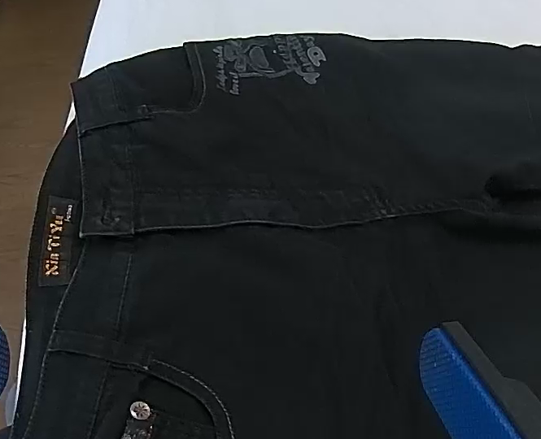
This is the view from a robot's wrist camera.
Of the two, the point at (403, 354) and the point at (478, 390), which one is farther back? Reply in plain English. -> It would be the point at (403, 354).
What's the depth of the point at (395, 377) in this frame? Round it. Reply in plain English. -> 30 cm or so.
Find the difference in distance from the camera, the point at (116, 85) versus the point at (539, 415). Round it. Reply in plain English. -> 35 cm behind.
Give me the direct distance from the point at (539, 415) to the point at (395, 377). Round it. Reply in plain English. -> Approximately 23 cm.
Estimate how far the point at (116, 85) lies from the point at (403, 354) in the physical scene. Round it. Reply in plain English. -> Close to 33 cm.
